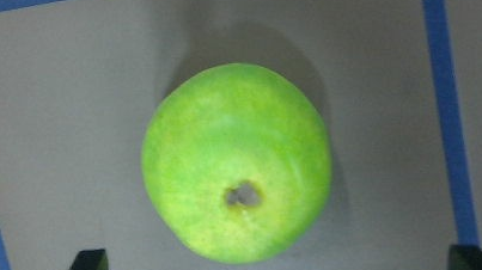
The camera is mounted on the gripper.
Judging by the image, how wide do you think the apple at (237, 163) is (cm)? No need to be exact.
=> 7cm, roughly.
